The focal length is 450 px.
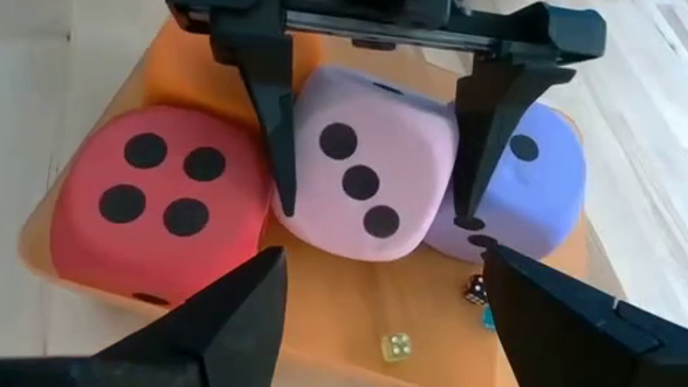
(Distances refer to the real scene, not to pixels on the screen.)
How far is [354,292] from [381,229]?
80mm

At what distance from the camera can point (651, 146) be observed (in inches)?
14.74

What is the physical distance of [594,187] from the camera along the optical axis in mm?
340

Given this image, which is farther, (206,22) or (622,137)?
(622,137)

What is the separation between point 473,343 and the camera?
265 mm

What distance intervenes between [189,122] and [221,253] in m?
0.063

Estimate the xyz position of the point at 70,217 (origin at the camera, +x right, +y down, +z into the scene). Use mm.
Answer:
(-109, 10, 178)

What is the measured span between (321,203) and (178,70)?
92 mm

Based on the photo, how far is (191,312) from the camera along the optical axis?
70 mm

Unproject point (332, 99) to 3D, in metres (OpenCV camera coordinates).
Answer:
(-0.005, -0.044, 0.204)

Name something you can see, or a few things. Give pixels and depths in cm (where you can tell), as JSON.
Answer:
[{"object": "purple die", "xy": [539, 168], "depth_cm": 22.5}, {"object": "light pink die", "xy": [365, 163]}, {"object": "magenta die", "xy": [159, 206], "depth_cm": 18.5}]

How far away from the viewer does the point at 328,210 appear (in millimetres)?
198

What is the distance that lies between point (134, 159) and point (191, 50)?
60 millimetres

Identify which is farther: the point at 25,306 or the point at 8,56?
the point at 8,56

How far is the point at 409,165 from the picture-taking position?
7.91 inches

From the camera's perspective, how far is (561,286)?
0.080m

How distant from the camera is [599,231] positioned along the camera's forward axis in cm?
32.2

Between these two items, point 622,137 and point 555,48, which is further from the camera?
point 622,137
